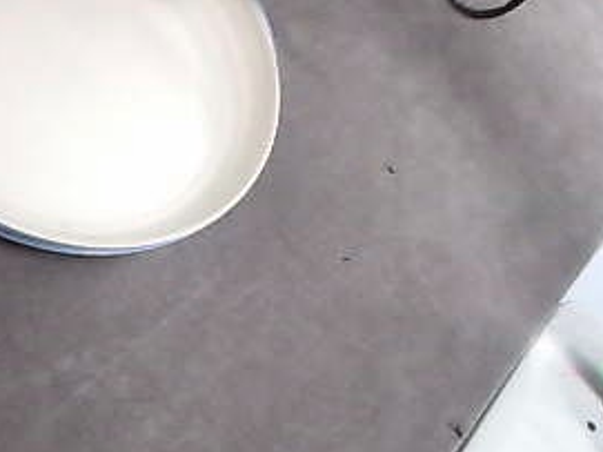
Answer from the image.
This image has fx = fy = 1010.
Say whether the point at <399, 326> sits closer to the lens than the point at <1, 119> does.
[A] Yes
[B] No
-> [B]
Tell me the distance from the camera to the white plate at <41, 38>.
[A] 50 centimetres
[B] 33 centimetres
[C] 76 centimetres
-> [A]
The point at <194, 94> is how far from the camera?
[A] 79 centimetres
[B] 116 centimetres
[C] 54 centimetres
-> [C]
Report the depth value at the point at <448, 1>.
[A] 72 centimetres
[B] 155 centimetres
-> [A]
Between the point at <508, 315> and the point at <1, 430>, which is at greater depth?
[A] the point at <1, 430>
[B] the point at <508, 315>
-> [B]
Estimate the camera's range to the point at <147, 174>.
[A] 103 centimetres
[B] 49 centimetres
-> [B]
